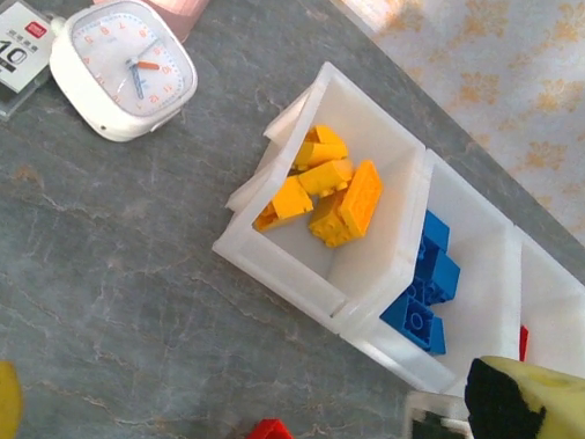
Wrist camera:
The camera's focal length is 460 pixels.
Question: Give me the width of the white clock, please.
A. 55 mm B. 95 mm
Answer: B. 95 mm

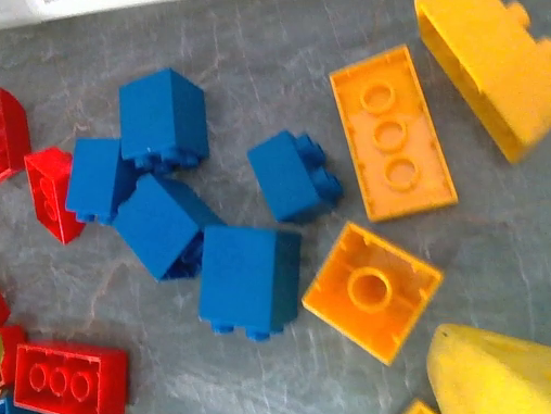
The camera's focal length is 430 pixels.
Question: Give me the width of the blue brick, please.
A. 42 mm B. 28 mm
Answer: A. 42 mm

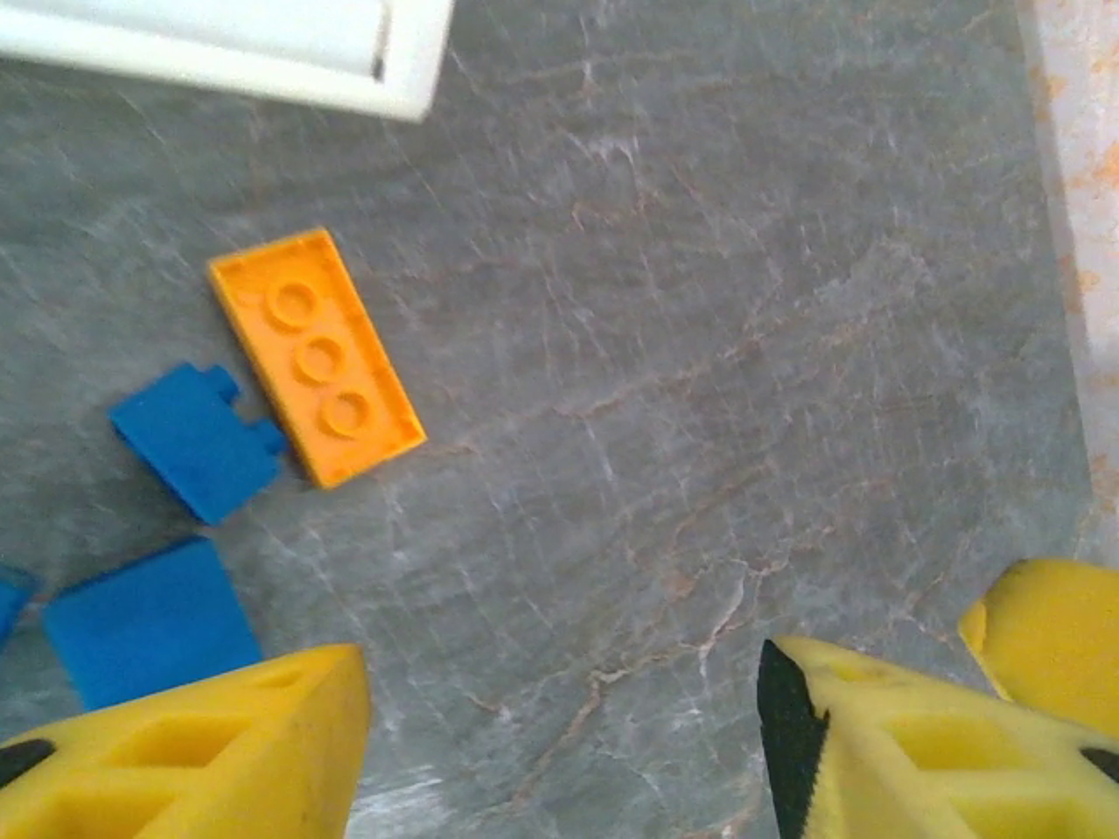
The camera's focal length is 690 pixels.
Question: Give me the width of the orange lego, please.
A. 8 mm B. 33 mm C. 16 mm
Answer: B. 33 mm

